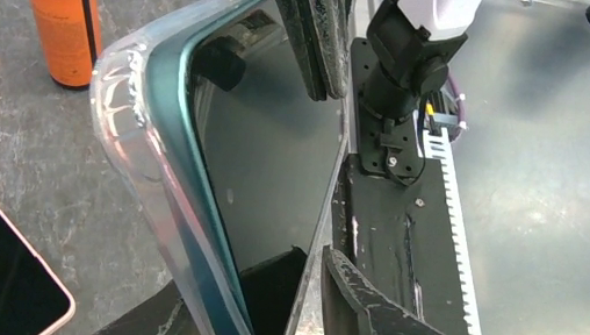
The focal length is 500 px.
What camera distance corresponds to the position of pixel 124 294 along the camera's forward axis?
433mm

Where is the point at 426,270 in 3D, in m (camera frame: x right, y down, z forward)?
(0.135, 0.106, 0.516)

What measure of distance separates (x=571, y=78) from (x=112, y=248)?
0.66 metres

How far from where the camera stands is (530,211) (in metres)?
0.59

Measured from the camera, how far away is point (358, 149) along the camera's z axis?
570 millimetres

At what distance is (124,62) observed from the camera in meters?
0.08

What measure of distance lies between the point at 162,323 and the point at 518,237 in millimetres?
555

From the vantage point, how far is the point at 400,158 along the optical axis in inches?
22.46

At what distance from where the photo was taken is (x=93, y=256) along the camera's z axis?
443mm

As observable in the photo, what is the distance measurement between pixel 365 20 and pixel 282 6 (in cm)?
56.9

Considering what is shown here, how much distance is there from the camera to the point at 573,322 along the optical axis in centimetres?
52.7

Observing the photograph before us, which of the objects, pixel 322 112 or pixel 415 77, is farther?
pixel 415 77

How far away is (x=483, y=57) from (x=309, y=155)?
62.7 centimetres

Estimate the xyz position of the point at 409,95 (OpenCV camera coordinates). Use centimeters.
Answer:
(12.2, -7.6, 54.8)

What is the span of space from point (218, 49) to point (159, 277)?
0.39m

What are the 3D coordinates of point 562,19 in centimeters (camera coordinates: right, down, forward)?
(41.1, -22.7, 79.9)

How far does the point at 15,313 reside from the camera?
393mm

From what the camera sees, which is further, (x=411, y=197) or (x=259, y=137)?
(x=411, y=197)

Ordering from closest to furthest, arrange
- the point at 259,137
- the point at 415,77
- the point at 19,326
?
the point at 259,137 → the point at 19,326 → the point at 415,77

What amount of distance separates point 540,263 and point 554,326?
69 mm

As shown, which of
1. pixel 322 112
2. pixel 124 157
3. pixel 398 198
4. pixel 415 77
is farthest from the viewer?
pixel 398 198

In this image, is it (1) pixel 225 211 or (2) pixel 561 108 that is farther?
(2) pixel 561 108

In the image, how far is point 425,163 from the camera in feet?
1.90
